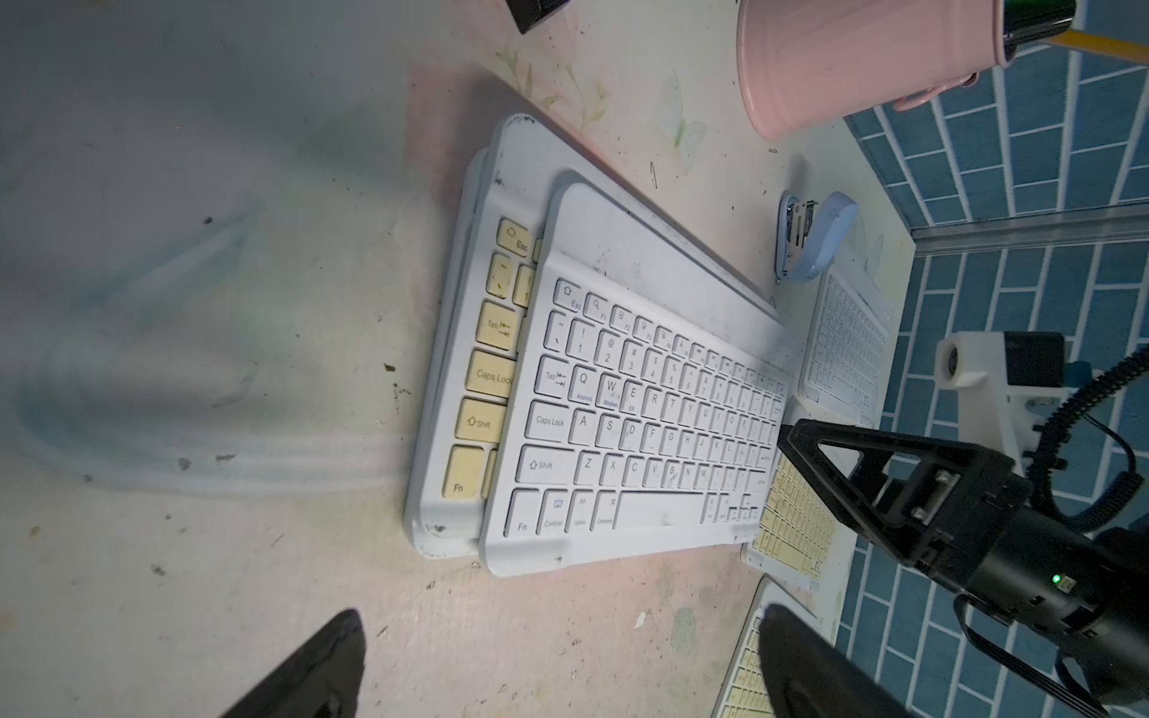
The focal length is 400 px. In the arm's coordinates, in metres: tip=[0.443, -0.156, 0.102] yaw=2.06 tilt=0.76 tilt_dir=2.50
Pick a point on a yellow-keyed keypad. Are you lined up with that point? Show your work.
Yellow-keyed keypad: pixel (464, 467)
Spot straight below the gripper: (445, 508)
Offset right in the picture ≈ 0.007 m
Offset up in the picture ≈ 0.012 m
Picture right, in the arm's axes = (cos(yaw), sin(yaw)) = (cos(2.06), sin(2.06)) = (-0.470, 0.883)
Picture up, in the arm's axes = (-sin(yaw), cos(yaw)) = (-0.883, -0.470)
Move = offset right · picture right + offset up · picture up = 0.007 · (-0.470, 0.883) + 0.012 · (-0.883, -0.470) = (-0.014, 0.001) m
Target = tip + move = (0.443, -0.156) + (-0.014, 0.001) = (0.429, -0.155) m
Length of the move = √((-0.014)² + 0.001²) = 0.014 m
Lined up (within 0.02 m)? 0.014 < 0.02, so yes
